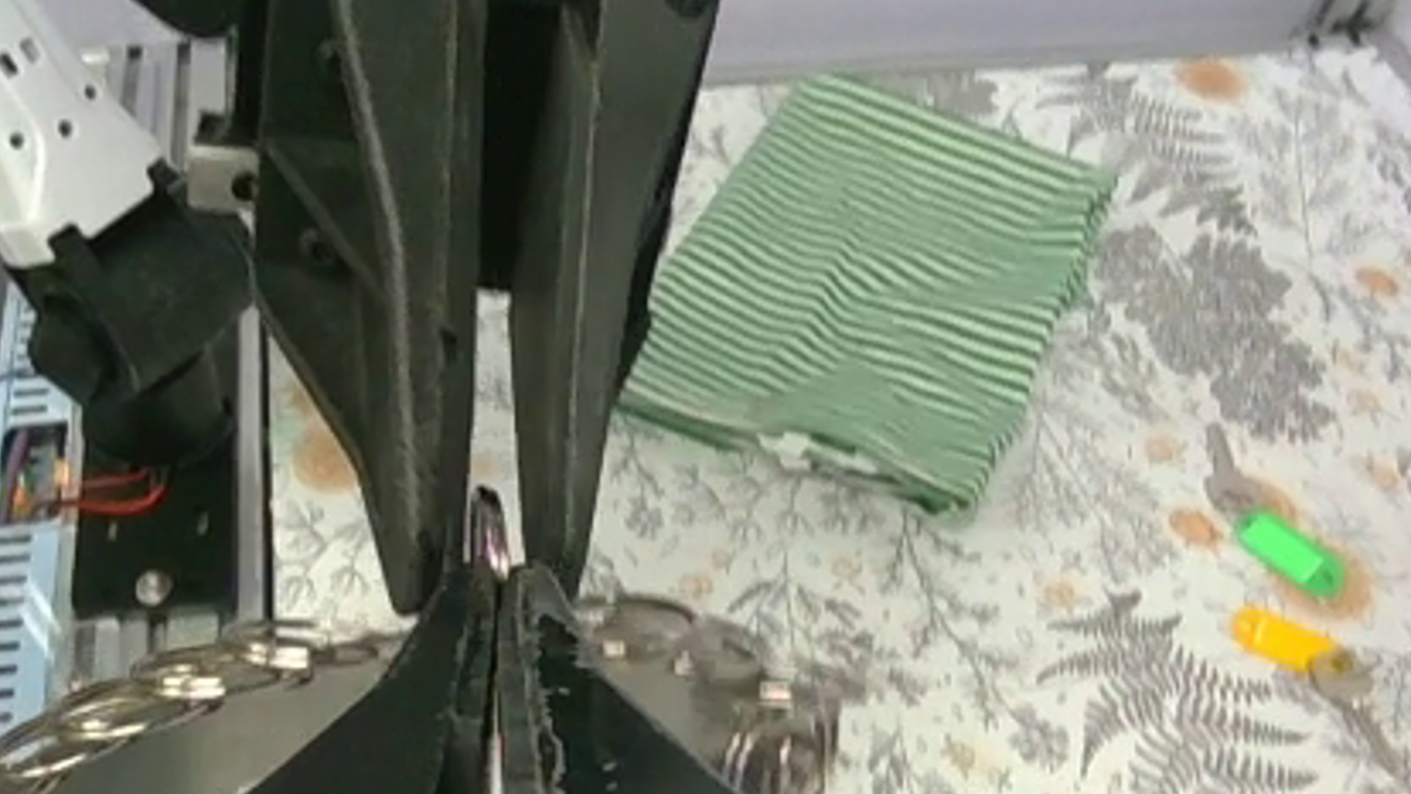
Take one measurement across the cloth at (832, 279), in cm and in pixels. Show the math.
Real size ≈ 18.5 cm
Endpoints: (696, 229), (1041, 357)
Size in the image = √((1041 − 696)² + (357 − 229)²) = 368 px
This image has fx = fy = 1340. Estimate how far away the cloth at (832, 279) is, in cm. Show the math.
Depth = focal length × real size / size in the image = 1340 × 18.5 / 368 = 67.4 cm
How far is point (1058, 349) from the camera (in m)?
0.68
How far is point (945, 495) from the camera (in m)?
0.59
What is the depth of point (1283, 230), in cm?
73.6
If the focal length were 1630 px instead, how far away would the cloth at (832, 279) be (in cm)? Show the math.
Depth = focal length × real size / size in the image = 1630 × 18.5 / 368 = 81.9 cm
